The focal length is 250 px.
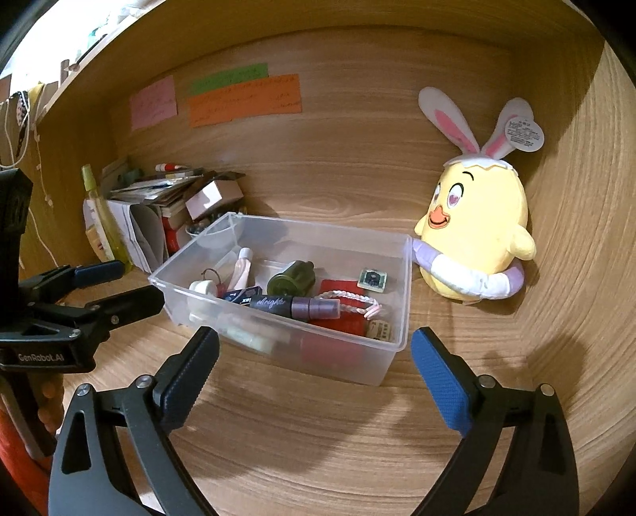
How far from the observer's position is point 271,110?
12.49 inches

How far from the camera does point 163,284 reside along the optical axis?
0.721ft

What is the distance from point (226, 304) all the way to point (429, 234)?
0.227 m

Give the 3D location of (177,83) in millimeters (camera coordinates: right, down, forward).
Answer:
(-246, -329, 303)

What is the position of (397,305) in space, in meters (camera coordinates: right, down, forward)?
(0.099, 0.048, 0.274)

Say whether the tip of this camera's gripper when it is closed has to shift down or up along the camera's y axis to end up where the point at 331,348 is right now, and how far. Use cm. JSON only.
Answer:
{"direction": "down", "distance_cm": 2.7}

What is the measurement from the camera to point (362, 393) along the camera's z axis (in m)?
0.197

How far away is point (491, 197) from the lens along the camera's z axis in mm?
191

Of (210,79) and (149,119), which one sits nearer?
(210,79)

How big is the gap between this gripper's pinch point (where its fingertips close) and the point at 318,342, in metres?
0.054

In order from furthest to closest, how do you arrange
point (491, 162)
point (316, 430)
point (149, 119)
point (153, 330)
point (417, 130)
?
1. point (149, 119)
2. point (417, 130)
3. point (153, 330)
4. point (491, 162)
5. point (316, 430)

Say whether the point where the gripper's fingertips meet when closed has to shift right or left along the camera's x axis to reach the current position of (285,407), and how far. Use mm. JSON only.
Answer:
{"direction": "left", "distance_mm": 26}

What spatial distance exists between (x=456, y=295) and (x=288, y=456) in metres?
0.234

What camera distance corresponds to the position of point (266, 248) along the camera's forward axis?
1.158 ft

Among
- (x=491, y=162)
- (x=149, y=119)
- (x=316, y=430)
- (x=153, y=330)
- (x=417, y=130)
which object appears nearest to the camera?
(x=316, y=430)

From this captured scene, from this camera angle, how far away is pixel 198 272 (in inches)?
11.56

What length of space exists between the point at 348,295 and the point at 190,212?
284mm

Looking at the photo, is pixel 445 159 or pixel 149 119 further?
pixel 149 119

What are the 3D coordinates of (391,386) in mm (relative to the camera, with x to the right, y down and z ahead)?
(73, 114, 199)

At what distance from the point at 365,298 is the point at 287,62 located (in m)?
0.345

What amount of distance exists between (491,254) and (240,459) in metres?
0.297

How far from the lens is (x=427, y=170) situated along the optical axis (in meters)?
0.314

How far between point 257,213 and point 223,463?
384 millimetres

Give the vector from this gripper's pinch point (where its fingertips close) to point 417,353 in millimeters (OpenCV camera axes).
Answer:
(48, 5, -28)

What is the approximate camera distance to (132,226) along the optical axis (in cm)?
29.6

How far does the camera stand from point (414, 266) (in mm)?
332

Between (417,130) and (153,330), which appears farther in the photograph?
(417,130)
